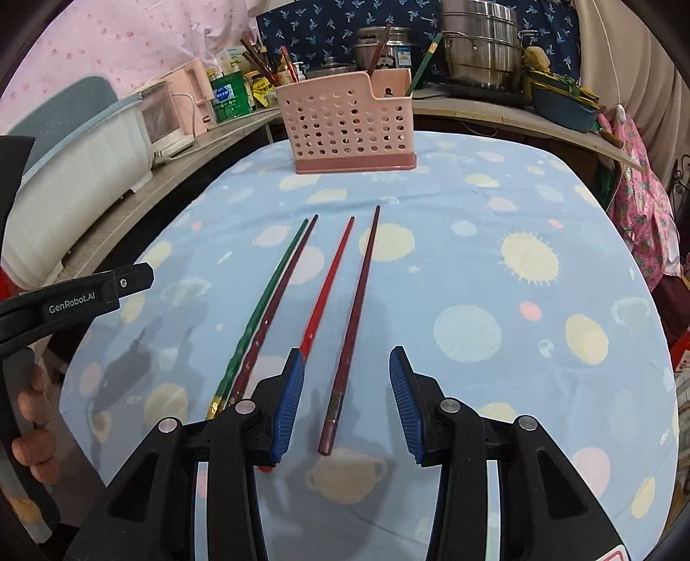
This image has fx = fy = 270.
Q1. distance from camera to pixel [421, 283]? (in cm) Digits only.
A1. 20.8

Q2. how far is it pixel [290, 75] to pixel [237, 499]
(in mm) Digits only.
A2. 1226

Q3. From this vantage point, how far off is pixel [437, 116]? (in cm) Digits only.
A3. 52.7

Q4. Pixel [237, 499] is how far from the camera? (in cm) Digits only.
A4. 4.2

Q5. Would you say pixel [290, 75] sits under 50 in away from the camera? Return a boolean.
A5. True

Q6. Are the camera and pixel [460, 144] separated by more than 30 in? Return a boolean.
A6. False

